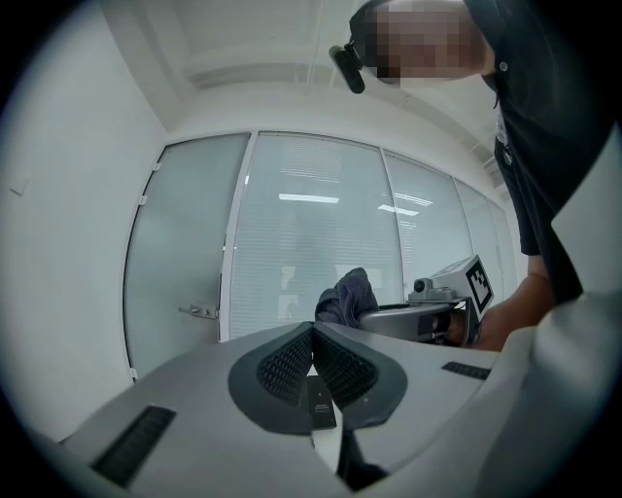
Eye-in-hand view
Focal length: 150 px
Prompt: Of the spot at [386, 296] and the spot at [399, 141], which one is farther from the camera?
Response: the spot at [399, 141]

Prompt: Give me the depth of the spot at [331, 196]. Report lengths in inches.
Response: It's roughly 36.1 inches from the lens.

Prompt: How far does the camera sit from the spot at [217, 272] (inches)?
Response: The depth is 28.5 inches.

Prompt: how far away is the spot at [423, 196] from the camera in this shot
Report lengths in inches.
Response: Roughly 40.3 inches from the viewpoint.

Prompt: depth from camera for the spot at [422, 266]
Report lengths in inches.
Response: 34.9 inches.

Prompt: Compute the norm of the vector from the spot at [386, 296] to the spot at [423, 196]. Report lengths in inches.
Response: ~35.6 inches

